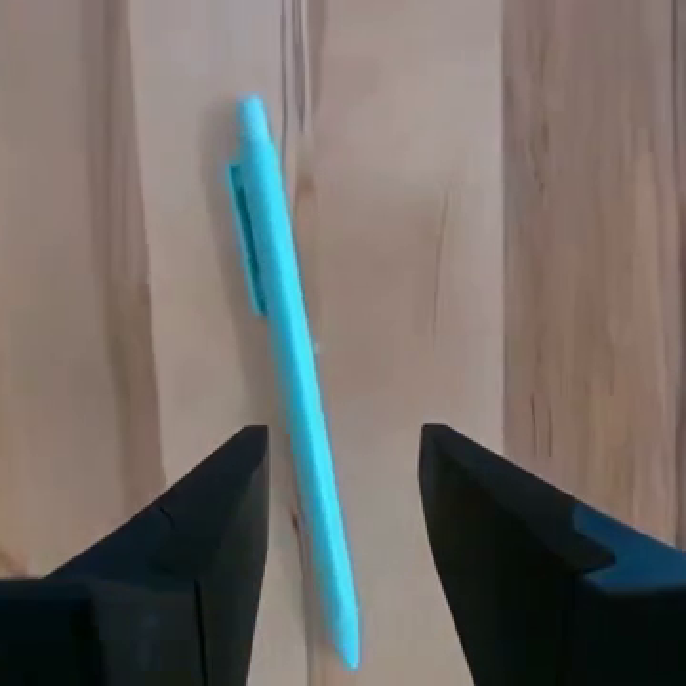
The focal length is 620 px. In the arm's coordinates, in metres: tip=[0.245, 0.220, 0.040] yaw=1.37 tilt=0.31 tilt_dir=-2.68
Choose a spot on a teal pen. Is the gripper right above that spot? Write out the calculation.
Teal pen: pixel (292, 363)
Going straight down, the gripper lands at: (372, 396)
Offset right in the image ~ -0.019 m
Offset up in the image ~ 0.009 m
Image right, in the arm's axes = (cos(yaw), sin(yaw)) = (cos(1.37), sin(1.37)) = (0.199, 0.980)
Image up, in the arm's axes = (-sin(yaw), cos(yaw)) = (-0.980, 0.199)
Move = offset right * image right + offset up * image up = -0.019 * (0.199, 0.980) + 0.009 * (-0.980, 0.199) = (-0.013, -0.017) m
New position = tip + move = (0.245, 0.220) + (-0.013, -0.017) = (0.232, 0.203) m
Length of the move = sqrt((-0.013)**2 + (-0.017)**2) = 0.021 m
Lined up (within 0.02 m)? 0.021 >= 0.02, so no
